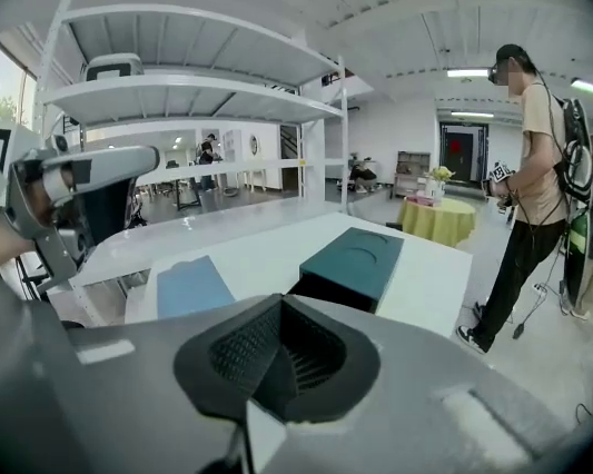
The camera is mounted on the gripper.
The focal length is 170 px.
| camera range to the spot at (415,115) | 303 cm. |
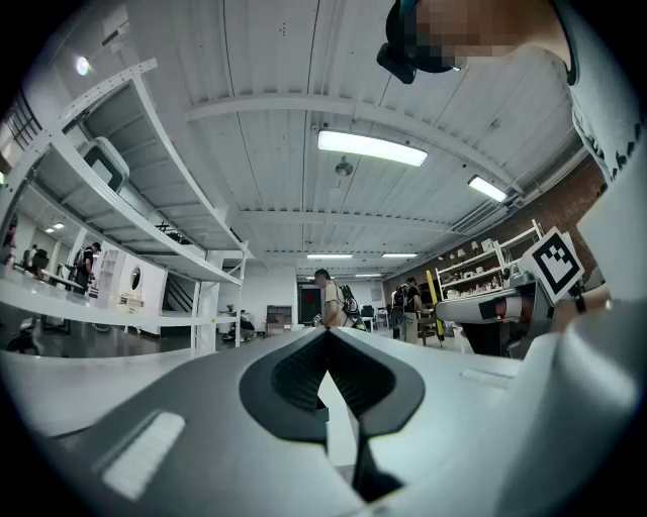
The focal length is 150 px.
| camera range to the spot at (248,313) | 446 cm. |
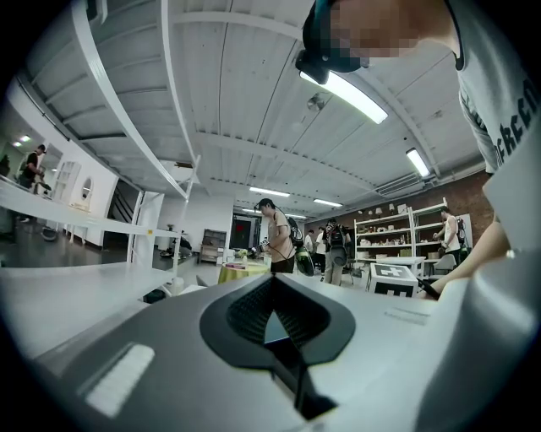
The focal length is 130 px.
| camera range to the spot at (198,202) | 436 cm. |
